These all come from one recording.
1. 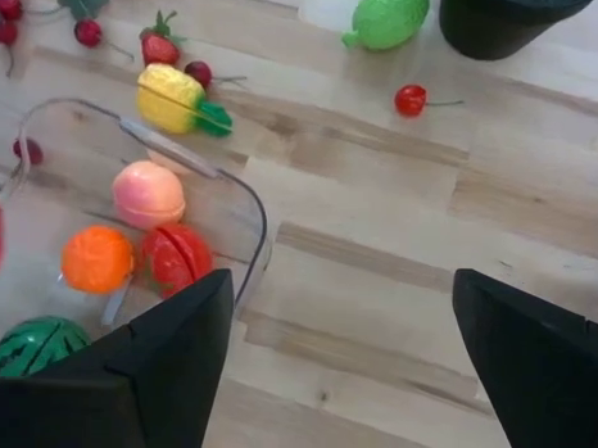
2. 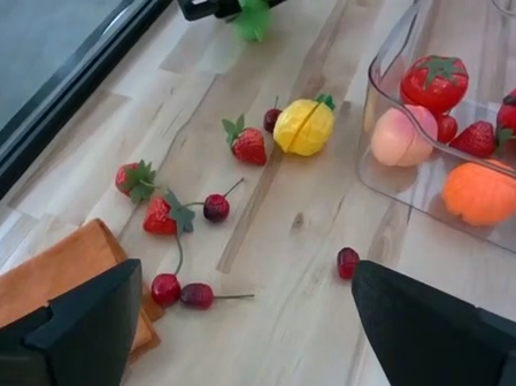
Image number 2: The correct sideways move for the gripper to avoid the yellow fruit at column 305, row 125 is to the left.
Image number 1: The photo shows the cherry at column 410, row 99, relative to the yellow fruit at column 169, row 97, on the right.
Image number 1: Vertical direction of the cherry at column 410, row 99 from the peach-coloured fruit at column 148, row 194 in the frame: up
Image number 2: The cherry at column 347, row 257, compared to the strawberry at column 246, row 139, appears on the right side in the image.
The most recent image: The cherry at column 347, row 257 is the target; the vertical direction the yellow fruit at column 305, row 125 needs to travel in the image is down.
